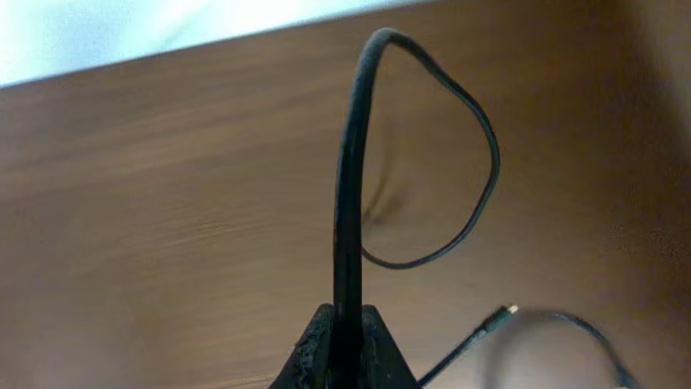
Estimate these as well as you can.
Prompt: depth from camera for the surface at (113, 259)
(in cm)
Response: 44.6 cm

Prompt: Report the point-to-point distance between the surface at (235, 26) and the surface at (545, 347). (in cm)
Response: 49.8 cm

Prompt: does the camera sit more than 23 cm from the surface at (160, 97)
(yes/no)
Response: yes

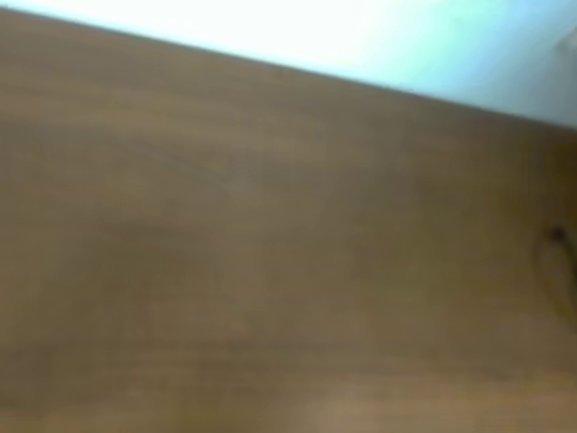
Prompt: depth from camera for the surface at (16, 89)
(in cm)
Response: 60.1 cm

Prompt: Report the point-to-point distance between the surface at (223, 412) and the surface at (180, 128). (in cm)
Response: 30.4 cm

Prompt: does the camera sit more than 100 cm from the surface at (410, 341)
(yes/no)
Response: no

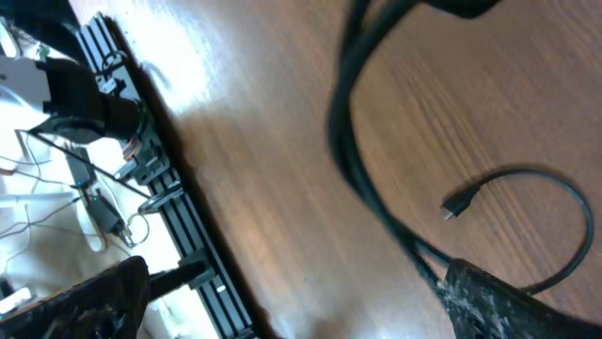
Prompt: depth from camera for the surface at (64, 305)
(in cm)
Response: 6.4 cm

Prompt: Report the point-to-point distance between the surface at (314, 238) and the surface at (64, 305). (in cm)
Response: 35.6 cm

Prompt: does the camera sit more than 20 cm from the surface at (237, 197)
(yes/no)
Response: yes

